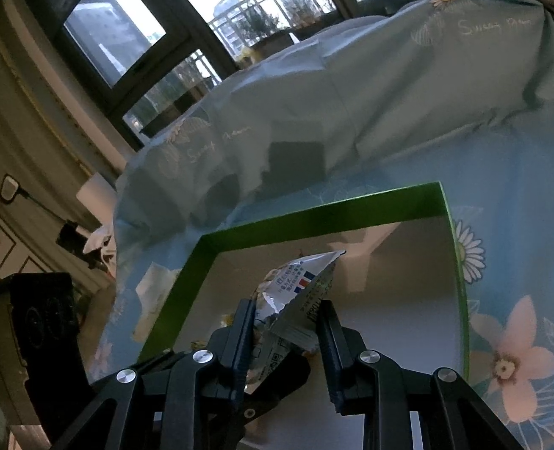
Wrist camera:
- point <327, 177> observed depth: 38 centimetres
- point <262, 129> camera depth: 44 centimetres
- camera range to the silver snack packet seen at <293, 311>: 10 centimetres
- distance from camera to point <410, 302>: 18 centimetres
- spatial distance the silver snack packet seen at <293, 311> to point <374, 365>: 4 centimetres
